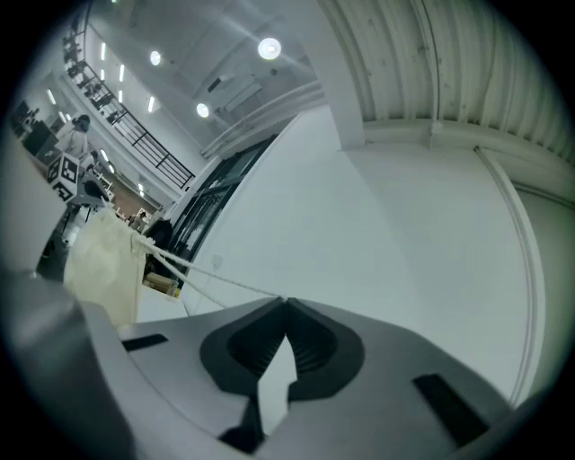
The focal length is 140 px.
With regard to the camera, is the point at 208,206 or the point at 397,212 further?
the point at 208,206

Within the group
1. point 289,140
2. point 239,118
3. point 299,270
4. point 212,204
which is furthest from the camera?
point 239,118

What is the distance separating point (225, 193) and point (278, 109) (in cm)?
278.8

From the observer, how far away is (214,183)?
10.629 ft

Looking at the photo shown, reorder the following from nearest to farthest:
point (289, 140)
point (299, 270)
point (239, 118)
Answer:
point (299, 270)
point (289, 140)
point (239, 118)

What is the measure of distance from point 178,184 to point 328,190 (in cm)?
628.6

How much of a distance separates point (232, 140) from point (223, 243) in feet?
16.647

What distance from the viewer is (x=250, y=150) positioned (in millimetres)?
4181

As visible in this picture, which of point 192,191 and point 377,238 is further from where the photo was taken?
point 192,191

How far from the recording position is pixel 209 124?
4.256 m

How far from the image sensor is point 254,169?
1.675 meters

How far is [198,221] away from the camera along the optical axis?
272.1cm

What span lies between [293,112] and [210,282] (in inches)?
161.95

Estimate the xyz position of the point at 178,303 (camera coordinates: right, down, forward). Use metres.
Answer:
(-0.971, 0.647, 0.910)

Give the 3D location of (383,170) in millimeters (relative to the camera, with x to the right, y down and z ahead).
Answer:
(614, -388, 729)

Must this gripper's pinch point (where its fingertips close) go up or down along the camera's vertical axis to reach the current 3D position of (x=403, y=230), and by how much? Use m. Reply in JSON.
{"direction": "up", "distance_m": 0.051}

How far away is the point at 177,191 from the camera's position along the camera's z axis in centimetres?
433.8

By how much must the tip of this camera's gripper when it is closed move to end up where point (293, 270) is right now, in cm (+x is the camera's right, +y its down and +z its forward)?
(3.2, 15.8, 57.3)

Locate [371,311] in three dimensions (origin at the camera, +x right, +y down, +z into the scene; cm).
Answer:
(31.7, 31.1, 42.3)

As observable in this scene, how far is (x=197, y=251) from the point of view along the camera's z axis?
2037mm

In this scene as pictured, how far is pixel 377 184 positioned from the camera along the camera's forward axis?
69.7cm

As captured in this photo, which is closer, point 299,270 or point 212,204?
point 299,270

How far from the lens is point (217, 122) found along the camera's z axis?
4181mm

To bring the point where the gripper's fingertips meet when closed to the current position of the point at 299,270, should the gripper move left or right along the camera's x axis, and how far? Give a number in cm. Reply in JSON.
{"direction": "right", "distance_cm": 6.3}

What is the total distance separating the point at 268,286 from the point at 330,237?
1.379 ft

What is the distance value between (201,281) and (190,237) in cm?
208.0

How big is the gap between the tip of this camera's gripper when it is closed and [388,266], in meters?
0.569
